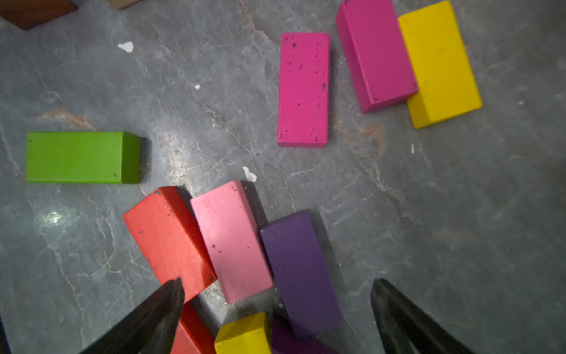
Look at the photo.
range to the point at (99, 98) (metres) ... 0.13
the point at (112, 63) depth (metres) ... 0.13
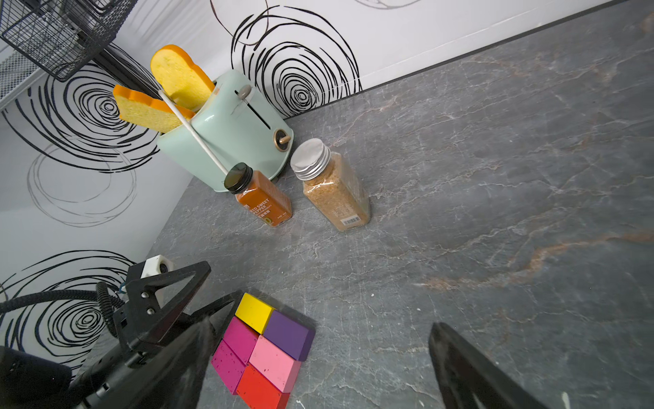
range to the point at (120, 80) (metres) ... 0.62
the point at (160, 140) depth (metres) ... 0.42
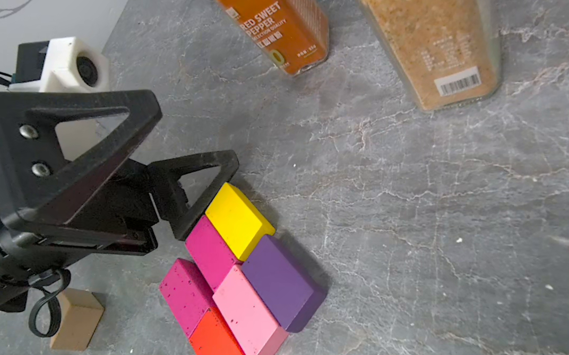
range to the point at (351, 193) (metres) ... 0.23
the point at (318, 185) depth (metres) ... 0.25
